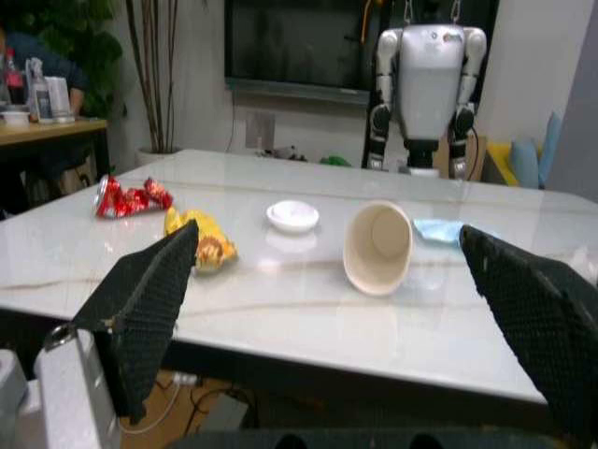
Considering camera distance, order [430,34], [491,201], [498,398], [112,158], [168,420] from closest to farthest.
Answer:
[498,398] < [491,201] < [430,34] < [168,420] < [112,158]

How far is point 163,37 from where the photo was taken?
2.434 meters

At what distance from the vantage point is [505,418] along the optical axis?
0.282 m

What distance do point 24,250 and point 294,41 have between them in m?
2.186

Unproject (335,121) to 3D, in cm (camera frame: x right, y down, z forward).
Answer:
(31.6, -63.9, 250.8)

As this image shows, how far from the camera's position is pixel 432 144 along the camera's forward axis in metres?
1.042

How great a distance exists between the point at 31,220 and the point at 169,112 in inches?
85.16

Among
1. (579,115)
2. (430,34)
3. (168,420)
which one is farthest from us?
(579,115)

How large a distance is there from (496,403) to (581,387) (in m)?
0.251

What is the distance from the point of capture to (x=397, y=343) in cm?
31.7

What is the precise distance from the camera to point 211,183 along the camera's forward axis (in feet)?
2.371

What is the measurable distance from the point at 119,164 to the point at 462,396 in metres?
3.125

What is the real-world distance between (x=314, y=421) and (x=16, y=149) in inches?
55.21

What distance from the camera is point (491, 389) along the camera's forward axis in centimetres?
27.6

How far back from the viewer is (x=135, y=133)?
270.9 centimetres

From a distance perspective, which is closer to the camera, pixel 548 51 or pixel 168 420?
pixel 168 420

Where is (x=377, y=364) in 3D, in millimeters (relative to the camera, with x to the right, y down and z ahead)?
(77, 102, 291)

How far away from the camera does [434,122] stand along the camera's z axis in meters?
1.015

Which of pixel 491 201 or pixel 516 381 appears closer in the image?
pixel 516 381

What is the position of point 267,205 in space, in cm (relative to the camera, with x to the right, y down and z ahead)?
(-6.3, -2.9, 63.1)

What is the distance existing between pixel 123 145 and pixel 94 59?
633 millimetres

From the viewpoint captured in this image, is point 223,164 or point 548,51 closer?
point 223,164

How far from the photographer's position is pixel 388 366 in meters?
0.289
